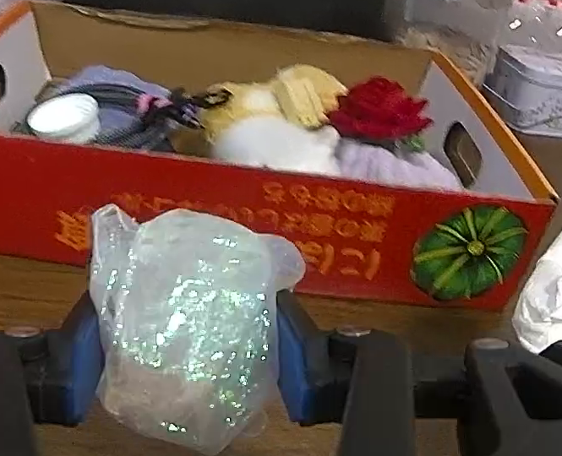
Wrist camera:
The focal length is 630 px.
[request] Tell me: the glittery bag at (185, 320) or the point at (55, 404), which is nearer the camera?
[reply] point at (55, 404)
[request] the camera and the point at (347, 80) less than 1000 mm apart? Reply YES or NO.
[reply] YES
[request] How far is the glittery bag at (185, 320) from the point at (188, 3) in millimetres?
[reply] 385
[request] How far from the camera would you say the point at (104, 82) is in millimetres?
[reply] 385
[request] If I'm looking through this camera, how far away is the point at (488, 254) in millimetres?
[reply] 299
